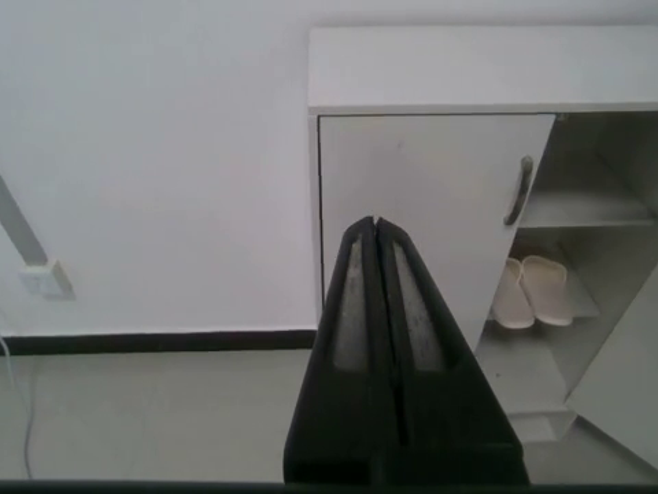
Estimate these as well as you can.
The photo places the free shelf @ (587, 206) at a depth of 57 centimeters.
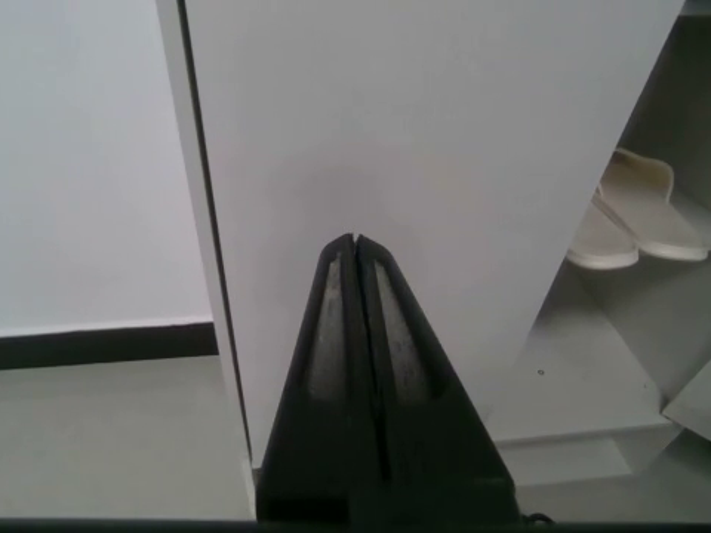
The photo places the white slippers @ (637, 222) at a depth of 40 centimeters.
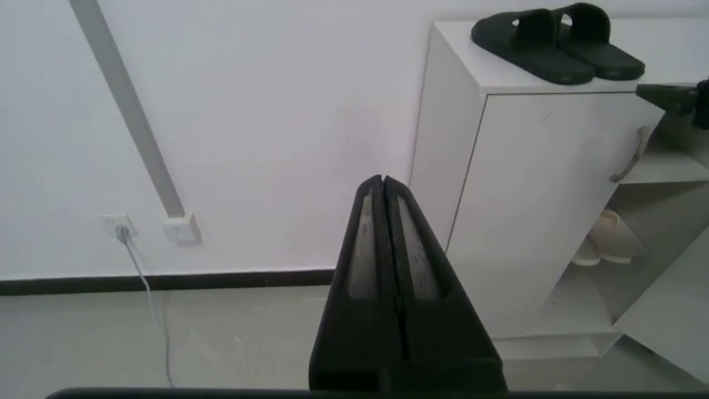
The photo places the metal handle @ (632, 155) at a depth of 44 centimeters.
